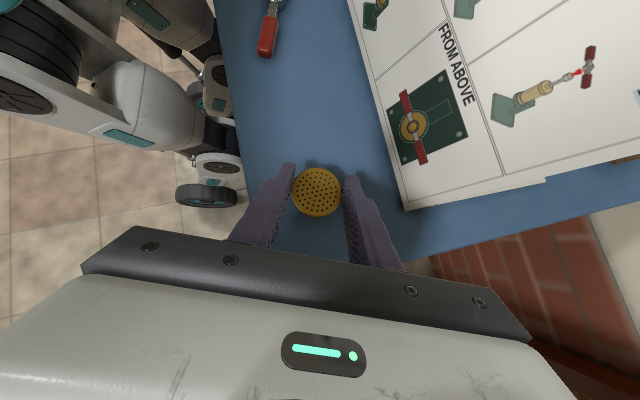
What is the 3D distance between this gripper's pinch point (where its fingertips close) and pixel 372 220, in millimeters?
85

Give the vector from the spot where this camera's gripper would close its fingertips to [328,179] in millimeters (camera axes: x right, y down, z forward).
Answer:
(9, -1, 0)

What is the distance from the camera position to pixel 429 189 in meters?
0.231

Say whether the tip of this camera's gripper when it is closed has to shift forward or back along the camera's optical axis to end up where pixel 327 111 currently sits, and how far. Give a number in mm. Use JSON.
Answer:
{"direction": "forward", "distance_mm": 65}

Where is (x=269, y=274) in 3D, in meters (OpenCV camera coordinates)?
(-0.015, 0.022, 0.068)

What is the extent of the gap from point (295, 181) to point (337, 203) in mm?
43

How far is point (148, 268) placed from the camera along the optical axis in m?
0.062

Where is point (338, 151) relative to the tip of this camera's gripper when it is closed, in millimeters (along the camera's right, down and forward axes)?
(22, -39, 57)

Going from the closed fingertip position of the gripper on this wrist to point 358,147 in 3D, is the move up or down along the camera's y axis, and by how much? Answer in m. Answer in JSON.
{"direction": "up", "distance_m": 0.044}

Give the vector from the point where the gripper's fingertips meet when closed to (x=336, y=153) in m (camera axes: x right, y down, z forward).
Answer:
(0.020, -0.036, 0.056)

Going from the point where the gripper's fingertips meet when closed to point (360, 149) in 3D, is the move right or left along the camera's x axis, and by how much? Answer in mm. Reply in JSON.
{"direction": "right", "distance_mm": 49}

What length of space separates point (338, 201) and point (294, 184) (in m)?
0.042

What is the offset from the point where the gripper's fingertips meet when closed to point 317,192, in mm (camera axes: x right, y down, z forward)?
(-1, 11, -3)

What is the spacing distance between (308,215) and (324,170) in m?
0.044

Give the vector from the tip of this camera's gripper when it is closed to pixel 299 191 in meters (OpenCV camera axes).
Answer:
(-0.017, 0.010, -0.005)

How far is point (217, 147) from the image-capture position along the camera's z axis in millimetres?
511

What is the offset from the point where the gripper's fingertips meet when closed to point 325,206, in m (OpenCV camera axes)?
(0.006, 0.023, -0.005)

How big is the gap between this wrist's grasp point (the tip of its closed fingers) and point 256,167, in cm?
8.3

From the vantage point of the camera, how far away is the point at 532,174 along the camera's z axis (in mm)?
170

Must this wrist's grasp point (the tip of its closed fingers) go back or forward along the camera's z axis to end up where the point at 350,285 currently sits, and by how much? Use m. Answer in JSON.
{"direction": "back", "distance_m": 0.136}
